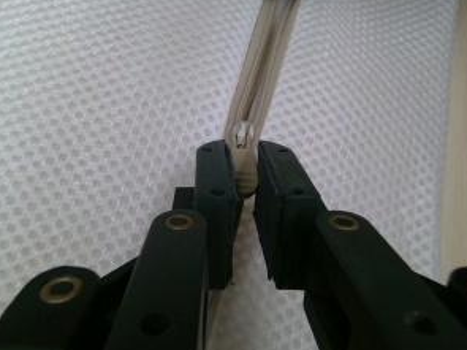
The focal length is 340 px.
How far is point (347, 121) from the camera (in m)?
0.141
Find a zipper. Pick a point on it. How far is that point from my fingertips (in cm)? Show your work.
Where the fingertips would meet: at (249, 177), depth ≈ 11.2 cm
Zipper: at (266, 53), depth ≈ 14.6 cm
Ahead = object depth - fingertip depth = 14.6 - 11.2 = 3.4 cm
Right of the fingertips ≈ 1.1 cm
Down from the fingertips ≈ -5.2 cm
Distance = √(ahead² + right² + down²) = √(3.4² + 1.1² + (-5.2)²) = 6.3 cm
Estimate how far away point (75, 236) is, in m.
0.109
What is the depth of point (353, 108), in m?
0.144
